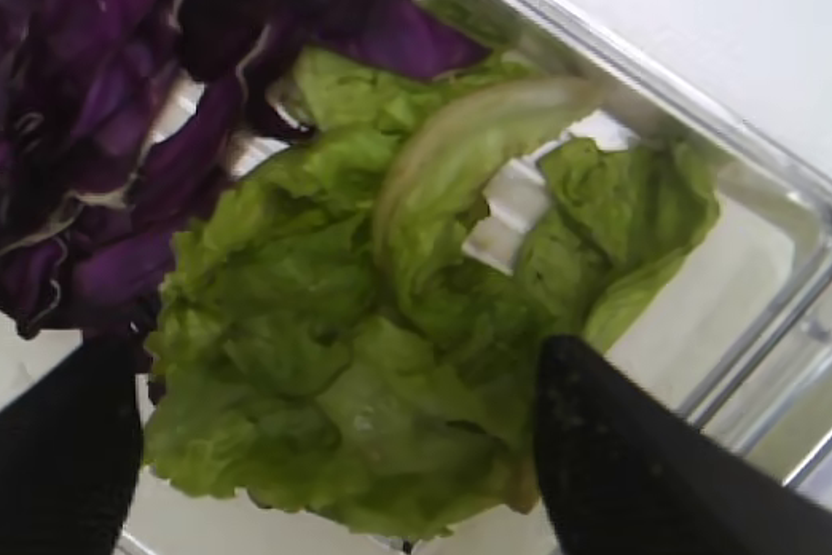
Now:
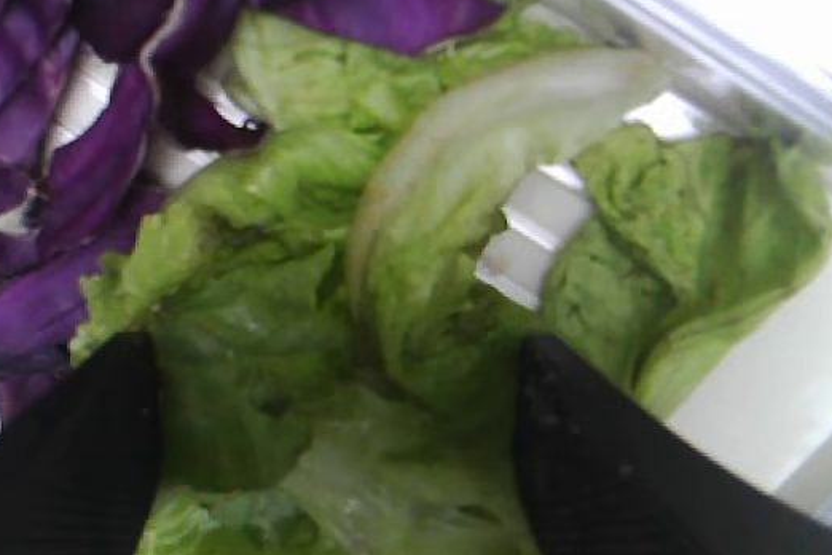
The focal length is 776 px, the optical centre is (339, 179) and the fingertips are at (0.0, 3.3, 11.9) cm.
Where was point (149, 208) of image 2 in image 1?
[224, 188]
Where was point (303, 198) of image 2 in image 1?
[341, 179]
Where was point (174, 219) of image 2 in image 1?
[246, 192]
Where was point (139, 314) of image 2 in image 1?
[212, 266]
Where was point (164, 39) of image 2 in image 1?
[252, 58]
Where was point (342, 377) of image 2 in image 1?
[367, 310]
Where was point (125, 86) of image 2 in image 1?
[210, 99]
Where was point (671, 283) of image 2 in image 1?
[608, 253]
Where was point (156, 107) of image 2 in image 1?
[244, 105]
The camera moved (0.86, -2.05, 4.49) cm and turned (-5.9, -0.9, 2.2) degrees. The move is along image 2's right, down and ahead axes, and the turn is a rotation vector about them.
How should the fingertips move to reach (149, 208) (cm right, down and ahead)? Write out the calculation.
In image 1: (224, 188)
Lens distortion: small
Without the rotation = (224, 188) rotated by (5.9, 0.9, -2.2) degrees = (235, 112)
Disparity in y = 112 - 208 = -96 px
Pixels from centre = 112 - 179 = -67 px
Depth = (focal length * move down - pixels from centre * move ahead) / disparity = (776 * (-2.05) - (-67) * 4.49) / (-96) = (-1590.8 - (-300.83)) / (-96) = -1289.97 / (-96) = 13.4 cm
Right of the camera = (x - centre x) * depth / focal length = (149 - 339) * 13.4 / 776 = -3.3 cm
Down from the camera = (y - centre y) * depth / focal length = (208 - 179) * 13.4 / 776 = 0.5 cm
Offset = (right, down, depth) - fingertips = (-3.3, 0.5, 13.4) - (0.0, 3.3, 11.9) = (-3.3, -2.8, 1.5) cm
Is that point where the fingertips would close? no
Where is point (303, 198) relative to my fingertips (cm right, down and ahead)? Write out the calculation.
In image 1: (341, 179)
Lens distortion: small
Without the rotation = (341, 179) rotated by (5.9, 0.9, -2.2) degrees = (352, 99)
Disparity in y = 99 - 198 = -99 px
Pixels from centre = 99 - 179 = -80 px
Depth = (focal length * move down - pixels from centre * move ahead) / disparity = (776 * (-2.05) - (-80) * 4.49) / (-99) = (-1590.8 - (-359.2)) / (-99) = -1231.6 / (-99) = 12.4 cm
Right of the camera = (x - centre x) * depth / focal length = (303 - 339) * 12.4 / 776 = -0.6 cm
Down from the camera = (y - centre y) * depth / focal length = (198 - 179) * 12.4 / 776 = 0.3 cm
Offset = (right, down, depth) - fingertips = (-0.6, 0.3, 12.4) - (0.0, 3.3, 11.9) = (-0.6, -3.0, 0.5) cm
Is that point where the fingertips would close? no
